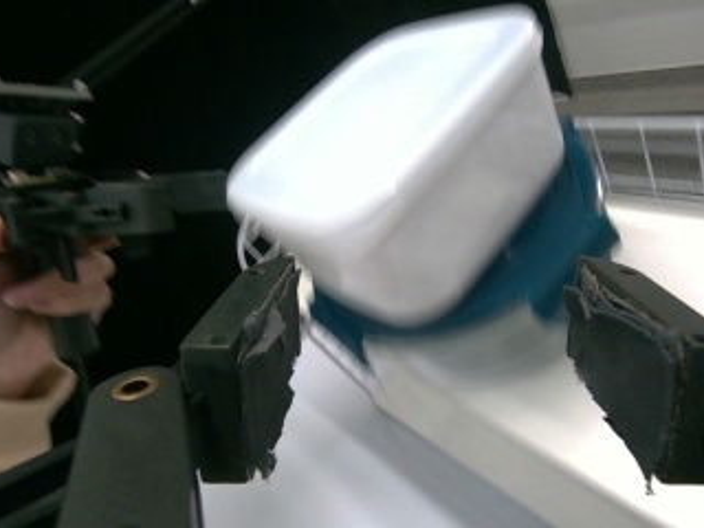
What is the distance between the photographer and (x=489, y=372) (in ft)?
0.778

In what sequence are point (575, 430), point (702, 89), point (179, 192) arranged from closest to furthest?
1. point (575, 430)
2. point (179, 192)
3. point (702, 89)

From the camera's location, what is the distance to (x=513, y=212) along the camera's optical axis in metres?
0.200

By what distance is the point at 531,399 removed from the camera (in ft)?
0.710

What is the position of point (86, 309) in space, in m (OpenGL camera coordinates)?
(-0.160, -0.028, -0.306)

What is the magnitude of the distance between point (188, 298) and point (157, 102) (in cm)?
45.9

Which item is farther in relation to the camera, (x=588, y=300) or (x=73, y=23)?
(x=73, y=23)

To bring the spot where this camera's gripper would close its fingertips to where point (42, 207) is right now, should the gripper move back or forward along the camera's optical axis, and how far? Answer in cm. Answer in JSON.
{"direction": "forward", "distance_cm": 13.2}

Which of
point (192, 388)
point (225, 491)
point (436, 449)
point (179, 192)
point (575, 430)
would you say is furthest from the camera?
point (225, 491)

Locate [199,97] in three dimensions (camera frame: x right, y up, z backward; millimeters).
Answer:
(-353, 387, -1147)

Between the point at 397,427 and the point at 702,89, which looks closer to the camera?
the point at 397,427

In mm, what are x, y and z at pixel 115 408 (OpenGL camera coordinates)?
(-31, -19, -65)

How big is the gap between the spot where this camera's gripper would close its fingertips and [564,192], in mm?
120

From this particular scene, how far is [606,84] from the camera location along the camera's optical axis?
163.6 centimetres

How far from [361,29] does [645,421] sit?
4.678ft

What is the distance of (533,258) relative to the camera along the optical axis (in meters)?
0.185

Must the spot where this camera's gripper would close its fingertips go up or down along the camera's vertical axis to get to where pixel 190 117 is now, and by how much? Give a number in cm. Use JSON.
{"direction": "up", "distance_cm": 34.8}

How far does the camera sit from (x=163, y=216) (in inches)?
9.50

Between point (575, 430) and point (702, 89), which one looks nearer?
point (575, 430)

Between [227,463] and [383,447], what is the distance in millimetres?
441

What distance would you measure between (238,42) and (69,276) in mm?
1052

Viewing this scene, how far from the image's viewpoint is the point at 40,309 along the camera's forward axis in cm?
29.5

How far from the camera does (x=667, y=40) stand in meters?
1.402

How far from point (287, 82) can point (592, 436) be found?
1222 millimetres

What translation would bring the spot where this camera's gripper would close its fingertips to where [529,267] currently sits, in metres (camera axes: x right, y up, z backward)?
(0.051, 0.005, -0.072)

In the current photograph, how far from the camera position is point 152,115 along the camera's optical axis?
3.629 feet
